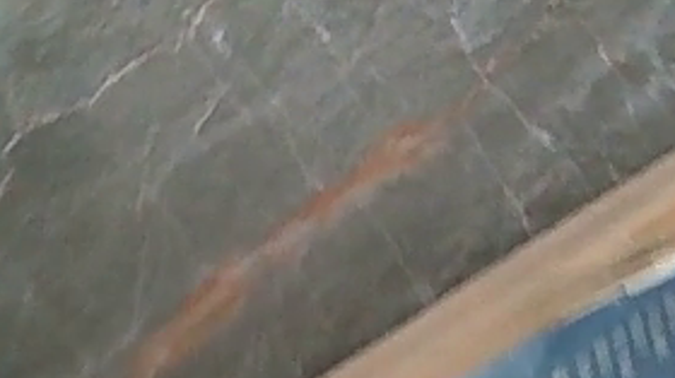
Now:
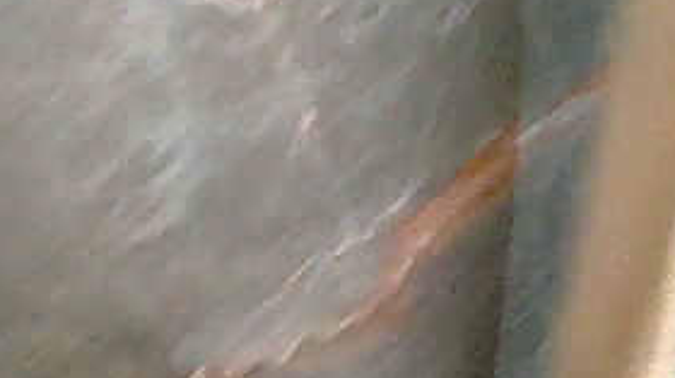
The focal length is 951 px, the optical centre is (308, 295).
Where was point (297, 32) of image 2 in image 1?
[7, 238]
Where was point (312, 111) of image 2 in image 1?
[33, 287]
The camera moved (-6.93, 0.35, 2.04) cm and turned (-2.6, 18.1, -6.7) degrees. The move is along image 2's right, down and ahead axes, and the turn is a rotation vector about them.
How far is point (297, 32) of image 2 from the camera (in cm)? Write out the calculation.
Same point in image 1: (7, 238)
Lens distortion: small
Without the rotation = (7, 238) rotated by (2.6, -18.1, 6.7) degrees = (-363, 120)
Parallax in x = -363 - 297 = -660 px
Pixels from centre = -363 - 308 = -671 px
Depth = (focal length × move right - pixels from centre × move ahead) / parallax = (951 × (-6.93) - (-671) × 2.04) / (-660) = (-6590.43 - (-1368.84)) / (-660) = -5221.59 / (-660) = 7.9 cm
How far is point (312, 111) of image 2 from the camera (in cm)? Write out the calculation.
Same point in image 1: (33, 287)
Lens distortion: small
Without the rotation = (33, 287) rotated by (2.6, -18.1, 6.7) degrees = (-333, 182)
Parallax in x = -333 - 312 = -645 px
Pixels from centre = -333 - 308 = -641 px
Depth = (focal length × move right - pixels from centre × move ahead) / parallax = (951 × (-6.93) - (-641) × 2.04) / (-645) = (-6590.43 - (-1307.64)) / (-645) = -5282.79 / (-645) = 8.2 cm
